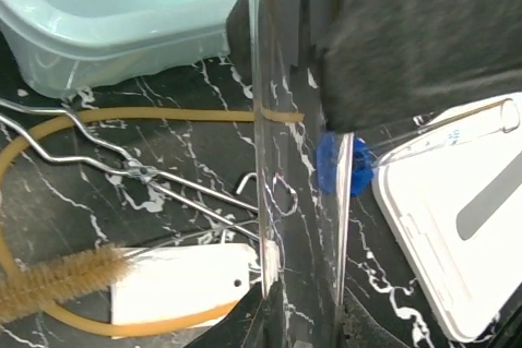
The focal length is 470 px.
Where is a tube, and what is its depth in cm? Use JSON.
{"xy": [303, 155], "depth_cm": 9.1}
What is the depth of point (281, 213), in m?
0.097
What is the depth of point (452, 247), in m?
0.478
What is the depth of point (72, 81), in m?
0.261
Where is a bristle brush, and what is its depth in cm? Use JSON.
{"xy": [64, 278], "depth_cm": 27.7}
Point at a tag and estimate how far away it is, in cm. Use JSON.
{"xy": [184, 280], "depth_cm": 33.1}
